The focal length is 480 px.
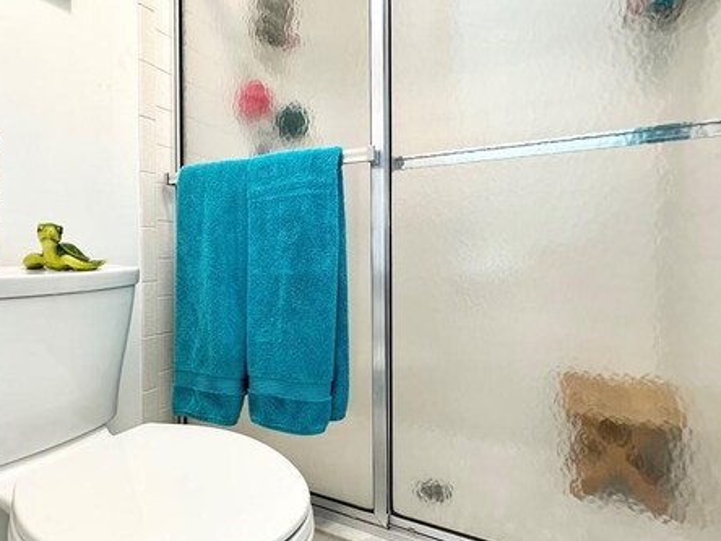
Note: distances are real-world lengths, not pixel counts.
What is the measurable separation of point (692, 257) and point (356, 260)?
636 mm

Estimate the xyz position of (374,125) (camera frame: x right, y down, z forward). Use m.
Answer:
(0.03, -0.32, 1.07)

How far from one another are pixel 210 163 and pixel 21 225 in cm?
43

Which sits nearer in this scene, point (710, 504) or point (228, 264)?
point (710, 504)

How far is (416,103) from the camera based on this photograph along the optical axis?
1.05 meters

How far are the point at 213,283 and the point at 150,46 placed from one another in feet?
2.24

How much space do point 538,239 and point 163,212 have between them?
0.96 meters

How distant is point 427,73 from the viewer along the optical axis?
1044 mm

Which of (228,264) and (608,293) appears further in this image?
(228,264)

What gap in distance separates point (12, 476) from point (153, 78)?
3.27 feet

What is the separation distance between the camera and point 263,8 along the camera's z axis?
120 centimetres

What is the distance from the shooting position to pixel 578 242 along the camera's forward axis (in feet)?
3.11

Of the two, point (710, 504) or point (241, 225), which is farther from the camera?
point (241, 225)

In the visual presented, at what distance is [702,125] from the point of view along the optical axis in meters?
0.86

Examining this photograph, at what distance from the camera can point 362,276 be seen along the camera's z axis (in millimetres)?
1121

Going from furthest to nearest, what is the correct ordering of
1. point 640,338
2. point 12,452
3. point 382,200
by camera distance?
point 382,200 > point 640,338 > point 12,452

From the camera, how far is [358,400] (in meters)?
1.15

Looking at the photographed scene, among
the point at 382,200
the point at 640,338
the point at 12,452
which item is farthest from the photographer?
the point at 382,200

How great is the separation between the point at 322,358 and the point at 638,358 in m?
0.59

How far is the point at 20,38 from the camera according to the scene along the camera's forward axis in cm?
95

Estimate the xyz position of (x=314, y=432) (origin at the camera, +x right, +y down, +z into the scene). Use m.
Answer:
(-0.10, 0.34, 1.02)

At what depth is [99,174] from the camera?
113 cm

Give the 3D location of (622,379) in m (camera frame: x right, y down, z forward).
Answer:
(0.48, 0.20, 0.93)
